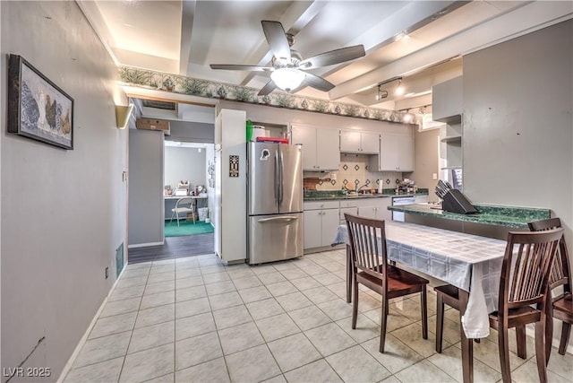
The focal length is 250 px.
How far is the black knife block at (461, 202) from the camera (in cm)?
242.8
